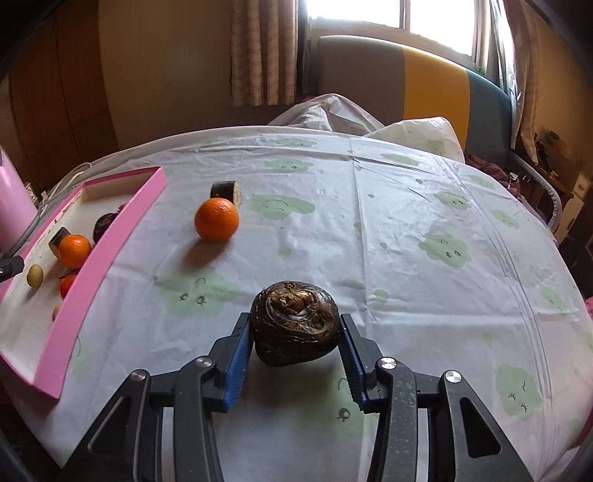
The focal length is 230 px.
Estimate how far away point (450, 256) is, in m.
0.183
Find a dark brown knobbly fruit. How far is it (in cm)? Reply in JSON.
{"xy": [295, 318], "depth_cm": 10.2}
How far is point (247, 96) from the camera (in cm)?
86.1
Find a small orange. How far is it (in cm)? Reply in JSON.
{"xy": [217, 216], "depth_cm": 17.3}
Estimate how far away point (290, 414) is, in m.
0.101
